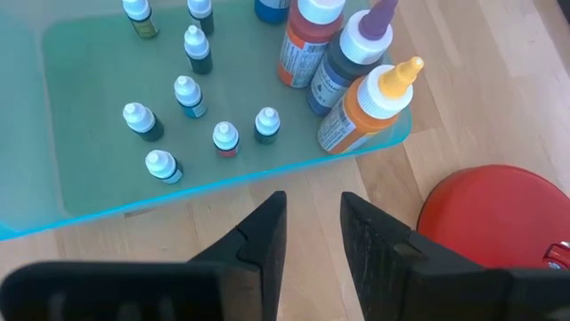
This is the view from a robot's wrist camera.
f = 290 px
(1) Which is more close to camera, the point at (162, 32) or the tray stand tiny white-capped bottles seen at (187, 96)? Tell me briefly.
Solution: That would be the tray stand tiny white-capped bottles seen at (187, 96).
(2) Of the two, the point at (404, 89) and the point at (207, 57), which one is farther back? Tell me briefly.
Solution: The point at (207, 57) sits farther back.
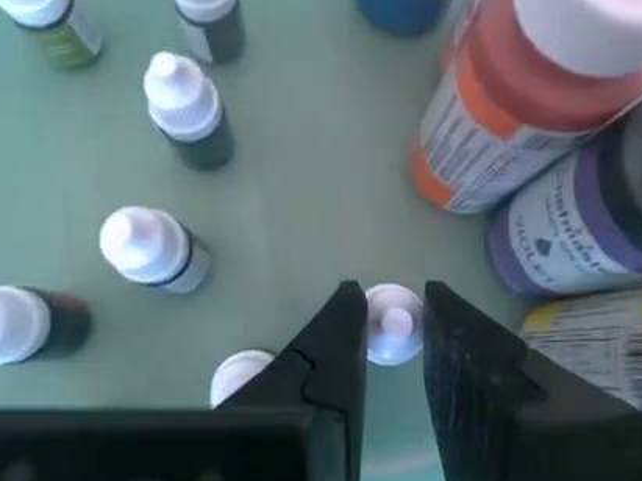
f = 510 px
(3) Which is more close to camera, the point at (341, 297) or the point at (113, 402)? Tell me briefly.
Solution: That would be the point at (341, 297).
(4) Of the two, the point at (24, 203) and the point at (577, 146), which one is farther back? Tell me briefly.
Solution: The point at (24, 203) sits farther back.
